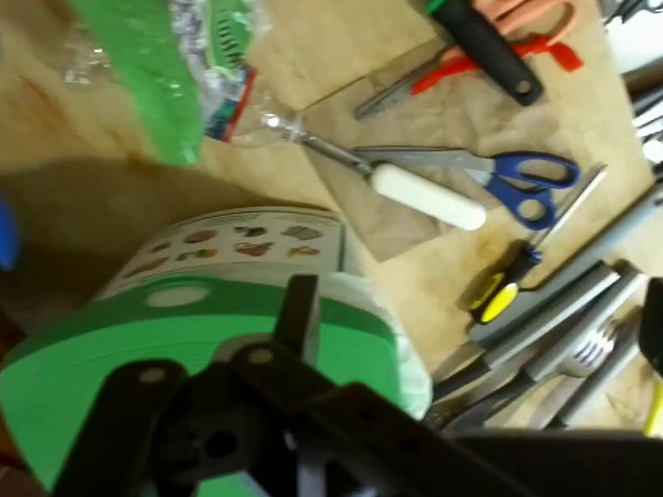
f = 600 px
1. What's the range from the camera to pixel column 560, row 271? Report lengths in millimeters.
The depth is 588 mm.
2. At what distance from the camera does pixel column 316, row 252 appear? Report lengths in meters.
0.481 m.
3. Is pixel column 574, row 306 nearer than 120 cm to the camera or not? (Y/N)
Y
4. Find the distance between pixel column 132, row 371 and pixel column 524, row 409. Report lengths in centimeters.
My estimate is 65.8 cm.
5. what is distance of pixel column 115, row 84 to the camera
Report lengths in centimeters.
I'd say 51.7 cm.
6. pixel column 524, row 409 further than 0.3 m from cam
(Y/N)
Y
